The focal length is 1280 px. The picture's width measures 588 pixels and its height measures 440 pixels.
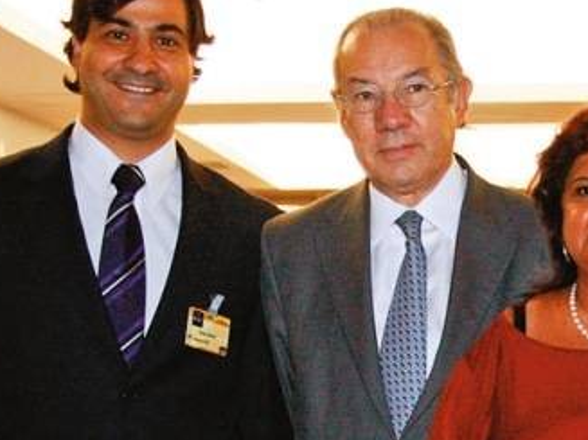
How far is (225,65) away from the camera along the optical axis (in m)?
8.30

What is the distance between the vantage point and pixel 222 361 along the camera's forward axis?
247cm

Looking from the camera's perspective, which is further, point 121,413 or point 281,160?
point 281,160

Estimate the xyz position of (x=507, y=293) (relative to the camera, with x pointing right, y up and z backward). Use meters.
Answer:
(0.41, -0.14, -2.46)

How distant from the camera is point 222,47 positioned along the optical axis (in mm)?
8168

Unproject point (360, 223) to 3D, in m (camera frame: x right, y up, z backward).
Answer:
(0.13, -0.01, -2.58)

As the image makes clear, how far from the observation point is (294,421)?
8.37ft

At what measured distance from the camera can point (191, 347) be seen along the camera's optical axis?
2.41 meters

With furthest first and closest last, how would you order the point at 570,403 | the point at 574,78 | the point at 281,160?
the point at 281,160 > the point at 574,78 > the point at 570,403

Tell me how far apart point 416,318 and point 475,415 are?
362mm

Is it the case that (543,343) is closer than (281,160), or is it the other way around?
(543,343)

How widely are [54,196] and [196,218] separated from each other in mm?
273

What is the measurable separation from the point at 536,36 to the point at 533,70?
0.79 ft

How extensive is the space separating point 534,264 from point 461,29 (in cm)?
544

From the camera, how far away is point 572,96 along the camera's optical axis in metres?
7.97

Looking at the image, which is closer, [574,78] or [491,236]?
[491,236]

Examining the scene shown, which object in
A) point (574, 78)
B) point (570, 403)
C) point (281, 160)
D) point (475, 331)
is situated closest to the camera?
point (570, 403)

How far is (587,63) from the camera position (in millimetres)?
7944

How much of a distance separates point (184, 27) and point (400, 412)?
0.89m

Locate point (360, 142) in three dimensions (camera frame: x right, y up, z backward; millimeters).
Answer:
(134, 156, -2578)

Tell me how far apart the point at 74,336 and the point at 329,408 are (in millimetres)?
498

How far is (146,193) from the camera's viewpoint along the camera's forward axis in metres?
2.55

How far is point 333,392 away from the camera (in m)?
2.45
